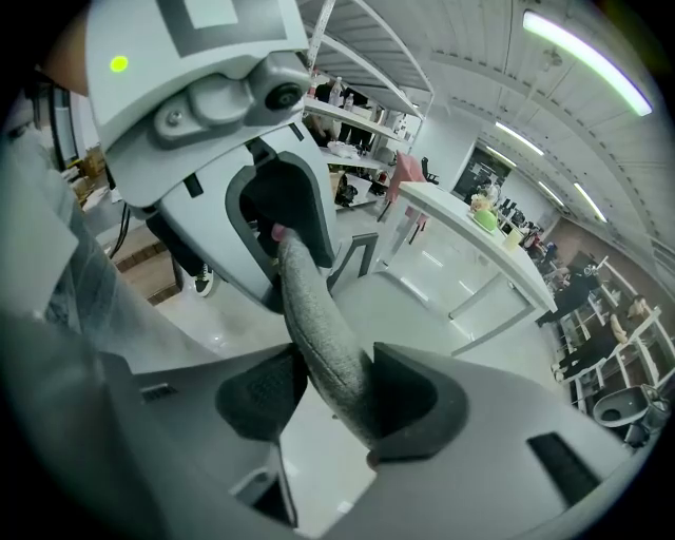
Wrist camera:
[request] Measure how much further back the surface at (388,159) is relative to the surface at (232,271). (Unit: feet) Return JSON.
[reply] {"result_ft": 6.5}
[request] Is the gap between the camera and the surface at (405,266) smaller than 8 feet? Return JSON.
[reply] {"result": true}
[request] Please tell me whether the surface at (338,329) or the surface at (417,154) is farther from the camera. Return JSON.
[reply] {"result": "surface at (417,154)"}
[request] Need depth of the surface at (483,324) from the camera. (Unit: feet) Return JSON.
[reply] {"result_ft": 4.0}
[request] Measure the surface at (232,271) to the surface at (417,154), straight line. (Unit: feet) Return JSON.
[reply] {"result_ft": 20.9}
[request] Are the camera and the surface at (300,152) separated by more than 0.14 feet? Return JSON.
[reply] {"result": true}
